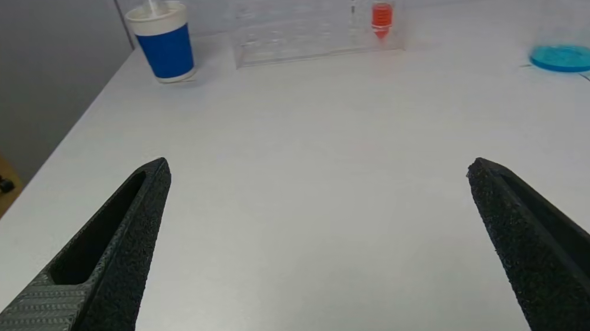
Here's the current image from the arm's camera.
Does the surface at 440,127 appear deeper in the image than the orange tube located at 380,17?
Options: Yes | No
No
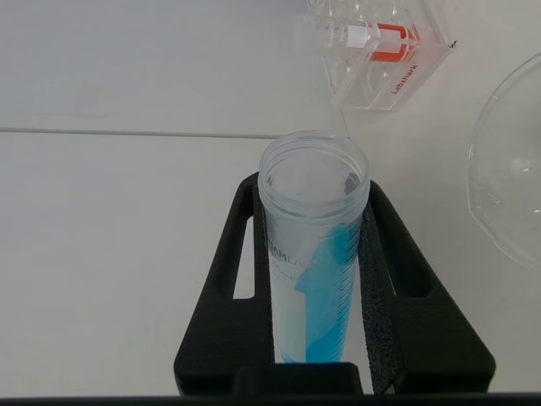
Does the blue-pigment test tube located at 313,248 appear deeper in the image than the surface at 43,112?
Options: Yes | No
No
